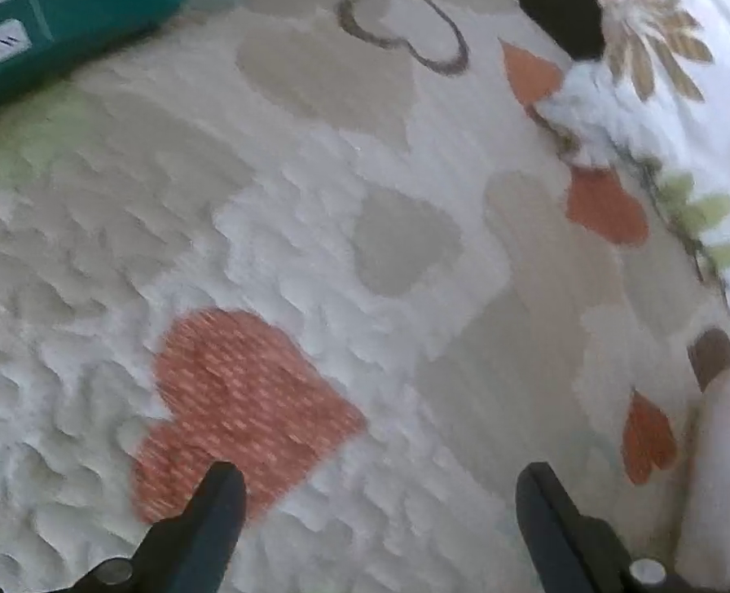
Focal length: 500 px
1. From the viewpoint of this shot, is the spot at pixel (433, 572) under 0.3 m away? Answer yes or no.
yes
2. From this vantage point, how far off is the spot at pixel (352, 211)? A rough figure will do.
about 0.25 m
3. please estimate depth for the spot at pixel (371, 249)
A rough figure will do.
about 0.24 m
4. is the camera less than 0.2 m away from the spot at pixel (560, 89)
Answer yes or no.
no
5. How far do you reckon the spot at pixel (90, 314) is from the spot at pixel (15, 295)? A rough figure will do.
about 0.03 m
6. Which of the two, the spot at pixel (90, 314) or the spot at pixel (399, 337), is further from the camera?
the spot at pixel (399, 337)
7. Checking: how far is the spot at pixel (15, 295) from my camera right now? A rough figure will do.
about 0.16 m
